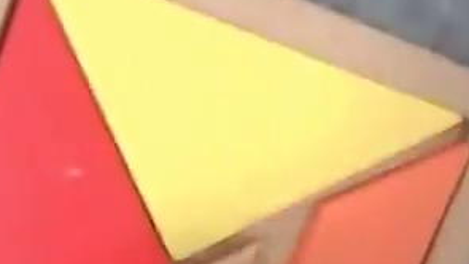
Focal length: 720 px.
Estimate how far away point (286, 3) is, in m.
0.149
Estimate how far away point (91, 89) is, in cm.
14.5
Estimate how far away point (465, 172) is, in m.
0.157
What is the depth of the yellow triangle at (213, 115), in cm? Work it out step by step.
True span ≈ 4.7 cm
Edge pixels: (164, 241), (247, 32)
Span in the image = √((247 - 164)² + (241 - 32)²) = 225 px
Depth = focal length · true span / span in the image = 720 · 4.7 / 225 = 15.0 cm
